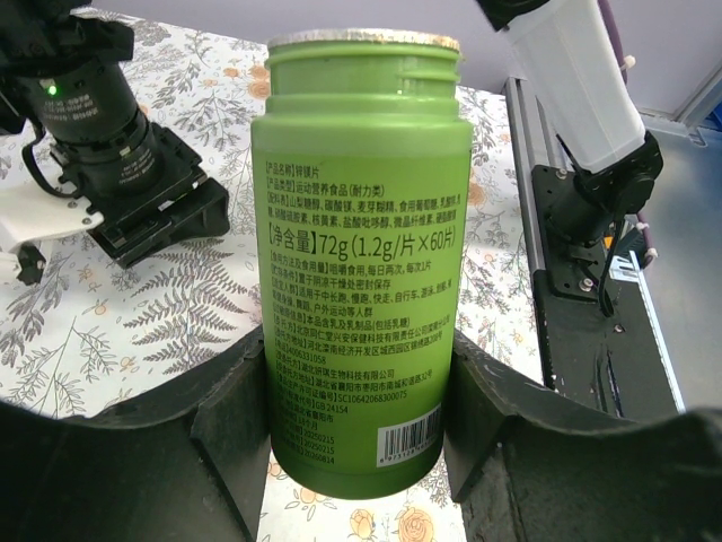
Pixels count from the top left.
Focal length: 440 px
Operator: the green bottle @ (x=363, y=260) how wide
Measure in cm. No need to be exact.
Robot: That'd be about 5 cm.
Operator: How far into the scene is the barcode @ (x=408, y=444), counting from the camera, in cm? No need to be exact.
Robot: It's roughly 10 cm from the lens.
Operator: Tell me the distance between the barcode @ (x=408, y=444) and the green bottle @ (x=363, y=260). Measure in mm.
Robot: About 49 mm, straight-line.
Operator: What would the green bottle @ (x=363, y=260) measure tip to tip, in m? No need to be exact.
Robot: I'd guess 0.10 m.
